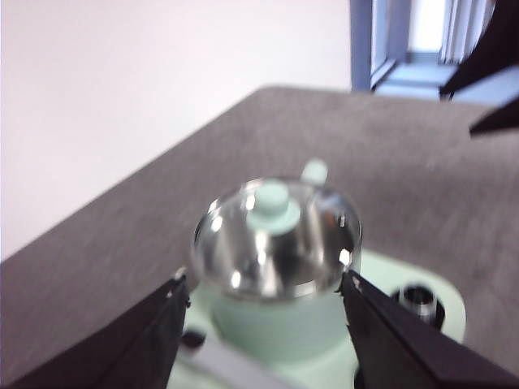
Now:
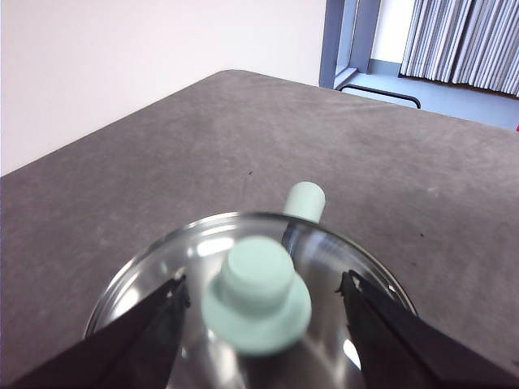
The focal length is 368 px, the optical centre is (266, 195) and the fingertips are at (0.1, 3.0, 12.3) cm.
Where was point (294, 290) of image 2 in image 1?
[291, 203]
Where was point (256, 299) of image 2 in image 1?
[271, 208]
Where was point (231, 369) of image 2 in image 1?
[265, 244]
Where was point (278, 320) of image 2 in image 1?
[284, 220]
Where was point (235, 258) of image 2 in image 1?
[260, 193]
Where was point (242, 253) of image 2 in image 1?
[264, 191]
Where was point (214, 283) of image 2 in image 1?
[252, 209]
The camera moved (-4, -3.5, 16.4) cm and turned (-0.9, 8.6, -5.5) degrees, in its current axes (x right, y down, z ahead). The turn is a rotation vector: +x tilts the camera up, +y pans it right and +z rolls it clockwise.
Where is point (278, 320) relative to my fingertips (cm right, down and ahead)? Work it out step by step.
Same point in image 1: (284, 220)
Lens distortion: small
With the camera's turn undone = (284, 220) rotated by (0.9, -8.6, 5.5) degrees = (226, 213)
Shift in y = 213 - 320 = -107 px
Pixels from centre = 213 - 195 = 18 px
Depth = (focal length × move down - pixels from centre × move ahead) / shift = (368 × (-3.5) - 18 × 16.4) / (-107) = (-1288 - 295.2) / (-107) = -1583.2 / (-107) = 14.8 cm
Right of the camera = (x - centre x) × depth / focal length = (278 - 266) × 14.8 / 368 = 0.5 cm
Down from the camera = (y - centre y) × depth / focal length = (320 - 195) × 14.8 / 368 = 5.0 cm
From the fingertips = (right, down, depth) - fingertips = (0.5, 5.0, 14.8) - (0.1, 3.0, 12.3) = (0.4, 2.0, 2.5) cm
Between the fingers? no
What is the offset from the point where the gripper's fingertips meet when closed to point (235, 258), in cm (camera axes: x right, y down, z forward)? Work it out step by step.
Same point in image 1: (260, 193)
Lens distortion: small
With the camera's turn undone = (260, 193) rotated by (0.9, -8.6, 5.5) degrees = (205, 184)
Shift in y = 184 - 258 = -74 px
Pixels from centre = 184 - 195 = -11 px
Depth = (focal length × move down - pixels from centre × move ahead) / shift = (368 × (-3.5) - (-11) × 16.4) / (-74) = (-1288 - (-180.4)) / (-74) = -1107.6 / (-74) = 15.0 cm
Right of the camera = (x - centre x) × depth / focal length = (235 - 266) × 15.0 / 368 = -1.3 cm
Down from the camera = (y - centre y) × depth / focal length = (258 - 195) × 15.0 / 368 = 2.6 cm
From the fingertips = (right, down, depth) - fingertips = (-1.3, 2.6, 15.0) - (0.1, 3.0, 12.3) = (-1.4, -0.4, 2.7) cm
Between the fingers? no
